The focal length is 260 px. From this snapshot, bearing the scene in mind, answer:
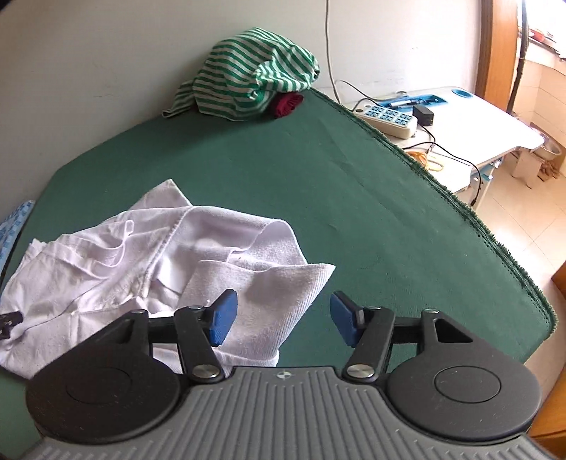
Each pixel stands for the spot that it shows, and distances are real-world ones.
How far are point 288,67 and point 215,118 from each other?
7.09 inches

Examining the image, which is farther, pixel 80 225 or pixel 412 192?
pixel 80 225

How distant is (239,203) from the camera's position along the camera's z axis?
0.287 metres

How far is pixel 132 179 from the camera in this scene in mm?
384

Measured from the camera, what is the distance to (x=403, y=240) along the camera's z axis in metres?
0.216

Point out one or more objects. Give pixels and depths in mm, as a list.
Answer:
- green tablecloth [318, 184]: 287 mm

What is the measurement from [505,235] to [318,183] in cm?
139.5

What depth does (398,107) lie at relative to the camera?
26.84 inches

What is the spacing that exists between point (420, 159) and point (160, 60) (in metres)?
0.671

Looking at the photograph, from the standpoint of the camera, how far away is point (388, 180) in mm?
273

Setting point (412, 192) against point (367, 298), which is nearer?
point (367, 298)

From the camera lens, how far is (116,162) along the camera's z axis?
1.495 ft

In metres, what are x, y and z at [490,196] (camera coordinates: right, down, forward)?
(1.263, -0.205, 1.250)

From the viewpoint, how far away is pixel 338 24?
584mm

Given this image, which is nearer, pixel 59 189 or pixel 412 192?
pixel 412 192

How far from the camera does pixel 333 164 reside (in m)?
0.311

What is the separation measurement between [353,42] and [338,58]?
7.7 cm

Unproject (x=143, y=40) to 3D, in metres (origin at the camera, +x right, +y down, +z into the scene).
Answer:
(-0.353, -0.475, 0.464)
